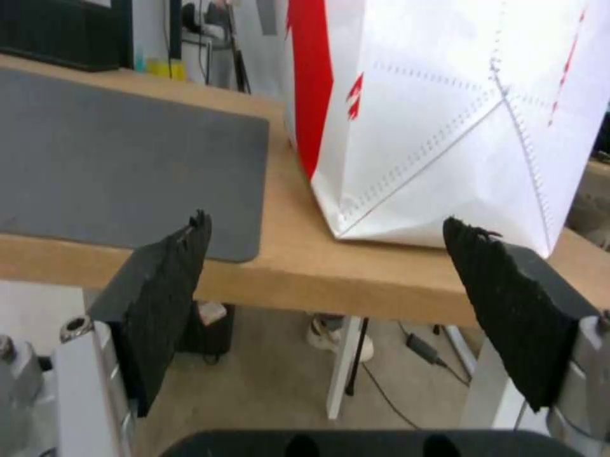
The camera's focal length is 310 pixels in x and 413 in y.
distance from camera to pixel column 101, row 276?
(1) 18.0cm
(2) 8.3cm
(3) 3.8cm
1
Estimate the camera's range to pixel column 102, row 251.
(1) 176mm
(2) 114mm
1
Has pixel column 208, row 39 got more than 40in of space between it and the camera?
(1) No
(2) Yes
2
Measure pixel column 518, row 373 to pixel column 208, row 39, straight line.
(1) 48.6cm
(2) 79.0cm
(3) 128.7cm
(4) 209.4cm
4
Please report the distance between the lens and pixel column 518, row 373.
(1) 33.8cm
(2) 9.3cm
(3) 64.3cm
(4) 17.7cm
2
